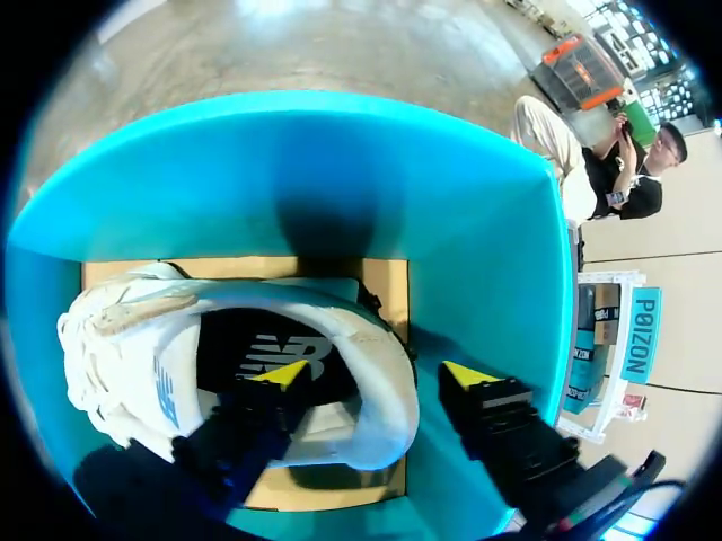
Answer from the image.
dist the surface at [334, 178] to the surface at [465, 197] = 1.9 inches
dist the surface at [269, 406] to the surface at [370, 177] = 3.3 inches
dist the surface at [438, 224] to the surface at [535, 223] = 1.9 inches
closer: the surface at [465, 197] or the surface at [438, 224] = the surface at [465, 197]
